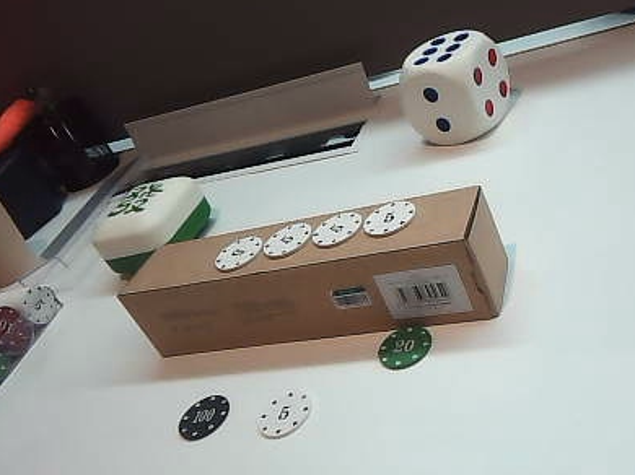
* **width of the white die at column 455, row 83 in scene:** 0.108 meters
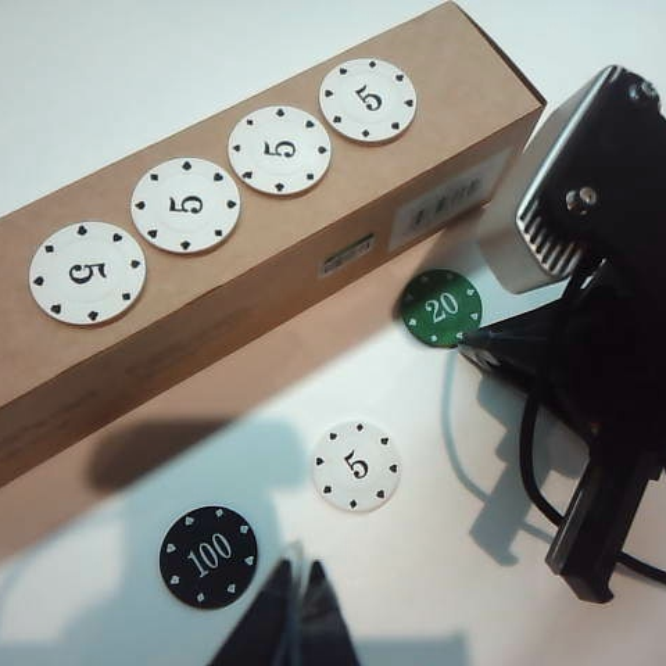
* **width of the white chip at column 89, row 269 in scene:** 0.038 meters
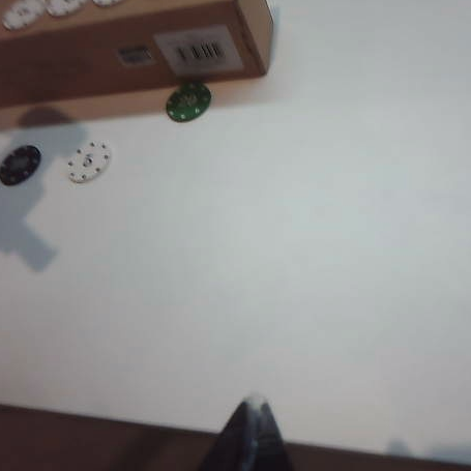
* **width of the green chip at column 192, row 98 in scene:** 0.038 meters
